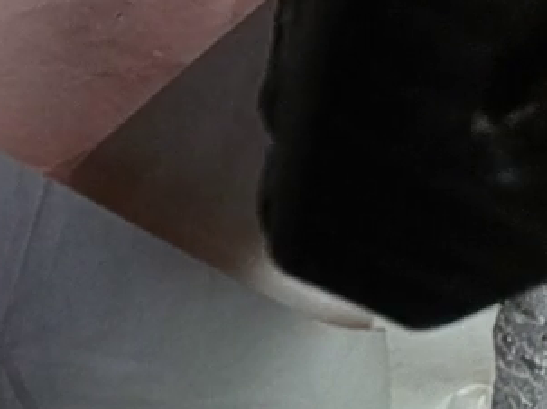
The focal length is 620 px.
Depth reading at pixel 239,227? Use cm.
11.3

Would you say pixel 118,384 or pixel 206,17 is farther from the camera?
pixel 206,17

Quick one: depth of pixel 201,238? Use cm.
11.3

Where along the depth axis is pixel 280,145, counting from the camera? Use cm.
4.3

